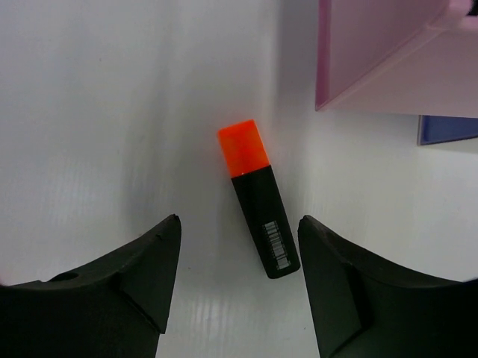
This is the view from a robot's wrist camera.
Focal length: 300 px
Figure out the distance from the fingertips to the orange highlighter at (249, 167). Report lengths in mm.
50 mm
